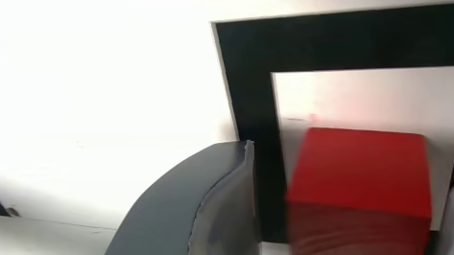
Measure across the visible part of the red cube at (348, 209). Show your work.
Actual size ≈ 3.8 cm
Endpoints: (288, 206), (430, 214)
Size in the image = √((430 - 288)² + (214 - 206)²) = 142 px
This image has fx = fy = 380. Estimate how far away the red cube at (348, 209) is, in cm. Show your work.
Distance from the camera = focal length · actual size / size in the image = 380 · 3.8 / 142 = 10.2 cm
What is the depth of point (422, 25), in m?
0.11
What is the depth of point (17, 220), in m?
0.24
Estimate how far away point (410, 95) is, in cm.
12.0
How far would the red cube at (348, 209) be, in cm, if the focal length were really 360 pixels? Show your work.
Distance from the camera = focal length · actual size / size in the image = 360 · 3.8 / 142 = 9.6 cm
